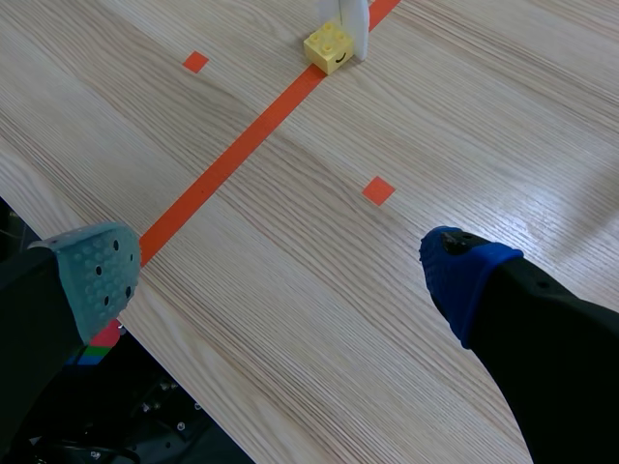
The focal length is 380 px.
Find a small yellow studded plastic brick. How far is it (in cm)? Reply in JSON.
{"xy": [327, 47], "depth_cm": 33.5}
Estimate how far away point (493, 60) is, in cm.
34.4
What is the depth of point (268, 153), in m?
0.328
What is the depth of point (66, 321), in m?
0.087
